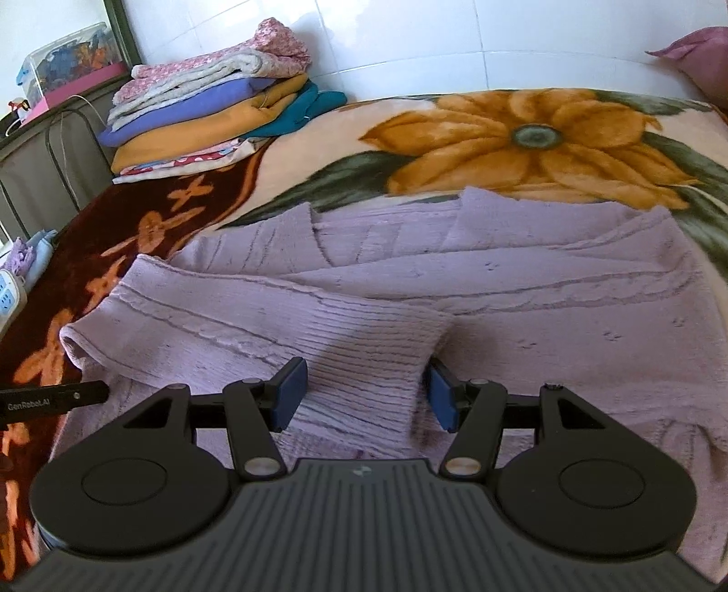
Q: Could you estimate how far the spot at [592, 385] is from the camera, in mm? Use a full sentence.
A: The spot at [592, 385] has a depth from the camera of 136 millimeters.
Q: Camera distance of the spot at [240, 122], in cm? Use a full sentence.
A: The camera is separated from the spot at [240, 122] by 52.3 centimeters.
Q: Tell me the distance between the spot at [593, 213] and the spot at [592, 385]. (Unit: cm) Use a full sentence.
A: The spot at [592, 385] lies at a distance from the spot at [593, 213] of about 15.2 centimeters.
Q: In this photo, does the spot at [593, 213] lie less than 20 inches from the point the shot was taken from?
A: yes
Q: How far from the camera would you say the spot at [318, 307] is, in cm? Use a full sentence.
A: In this image, the depth of the spot at [318, 307] is roughly 20.9 centimeters.
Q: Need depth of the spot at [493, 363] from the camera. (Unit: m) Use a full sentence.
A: Seen from the camera, the spot at [493, 363] lies at a depth of 0.162 meters.
